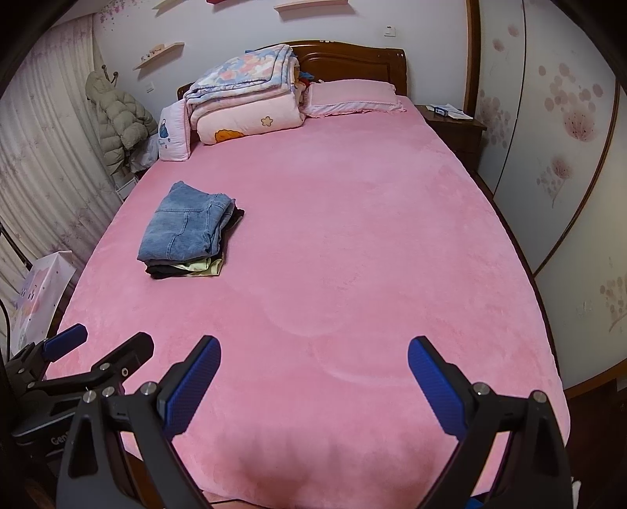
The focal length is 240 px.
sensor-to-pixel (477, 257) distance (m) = 0.522
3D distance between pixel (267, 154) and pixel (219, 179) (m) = 0.243
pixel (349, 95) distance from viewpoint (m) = 1.187
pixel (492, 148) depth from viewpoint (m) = 1.232
